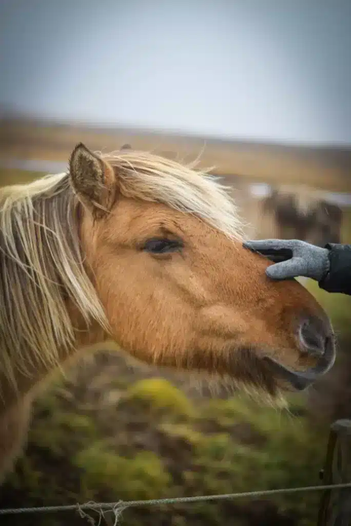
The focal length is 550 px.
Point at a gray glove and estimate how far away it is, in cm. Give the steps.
Pixel: (292, 258)
Opposite edges: (242, 244), (328, 266)
Apparent span = √((328 - 242)² + (266 - 244)²) = 89 px
Actual span ≈ 19.0 cm
Distance = focal length × actual span / apparent span = 550 × 19.0 / 89 = 117.4 cm
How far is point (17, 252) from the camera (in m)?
1.131
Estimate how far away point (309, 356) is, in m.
1.131
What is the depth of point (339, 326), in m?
1.380
